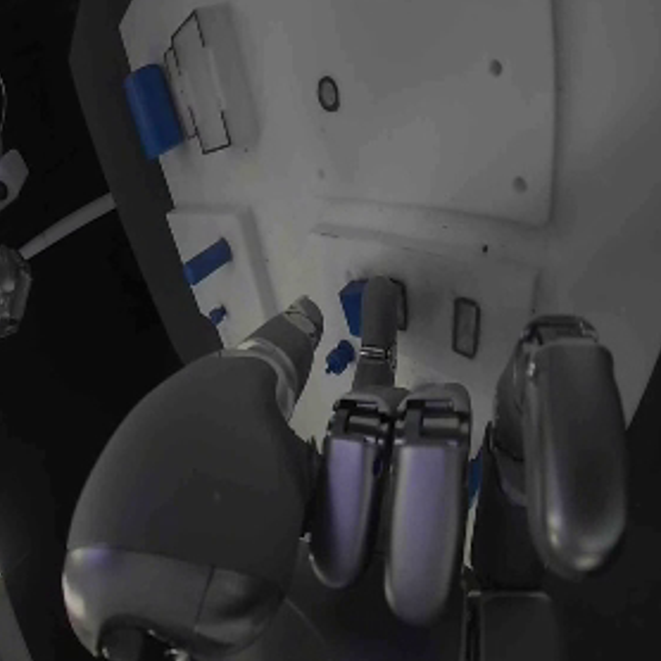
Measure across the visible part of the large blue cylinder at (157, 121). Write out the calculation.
Physical span ≈ 5.8 cm
Endpoints: (140, 69), (167, 151)
Apparent span = sqrt((167 - 140)^2 + (151 - 69)^2) = 86 px
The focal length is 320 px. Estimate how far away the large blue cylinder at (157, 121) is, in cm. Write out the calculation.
Distance = focal length * physical span / apparent span = 320 * 5.8 / 86 = 21.6 cm
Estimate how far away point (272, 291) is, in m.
0.24
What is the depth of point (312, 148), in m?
0.14
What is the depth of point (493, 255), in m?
0.11
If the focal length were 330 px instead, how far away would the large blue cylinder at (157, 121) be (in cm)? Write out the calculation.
Distance = focal length * physical span / apparent span = 330 * 5.8 / 86 = 22.3 cm
